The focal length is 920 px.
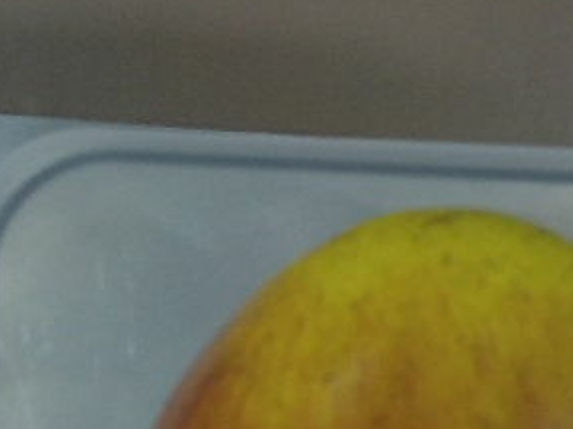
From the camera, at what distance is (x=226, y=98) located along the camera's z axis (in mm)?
186

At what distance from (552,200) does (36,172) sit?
3.55 inches

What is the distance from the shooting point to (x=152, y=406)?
0.159m

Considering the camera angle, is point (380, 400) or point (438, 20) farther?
point (438, 20)

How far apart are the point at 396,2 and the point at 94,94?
0.063m

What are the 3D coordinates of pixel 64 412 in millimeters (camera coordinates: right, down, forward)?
(-39, 35, 158)

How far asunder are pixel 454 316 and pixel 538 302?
0.015m

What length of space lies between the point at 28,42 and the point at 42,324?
6.0cm

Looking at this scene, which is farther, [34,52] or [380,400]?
[34,52]

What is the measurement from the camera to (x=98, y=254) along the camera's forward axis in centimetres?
16.0

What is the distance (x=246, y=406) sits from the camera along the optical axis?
0.139m

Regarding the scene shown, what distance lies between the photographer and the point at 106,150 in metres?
0.161

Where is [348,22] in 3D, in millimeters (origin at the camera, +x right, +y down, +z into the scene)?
(12, -38, 187)

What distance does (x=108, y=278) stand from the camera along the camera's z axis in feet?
0.523

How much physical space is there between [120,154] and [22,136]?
0.080 feet

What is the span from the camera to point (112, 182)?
0.527ft

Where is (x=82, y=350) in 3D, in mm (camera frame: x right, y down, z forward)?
(-36, 24, 159)

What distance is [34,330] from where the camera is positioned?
15.9 cm

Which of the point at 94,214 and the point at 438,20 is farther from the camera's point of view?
the point at 438,20

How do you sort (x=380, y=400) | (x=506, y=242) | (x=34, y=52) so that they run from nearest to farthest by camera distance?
(x=380, y=400), (x=506, y=242), (x=34, y=52)

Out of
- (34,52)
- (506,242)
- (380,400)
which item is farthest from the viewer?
(34,52)

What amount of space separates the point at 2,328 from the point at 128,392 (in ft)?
0.081

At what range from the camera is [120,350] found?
15.9cm
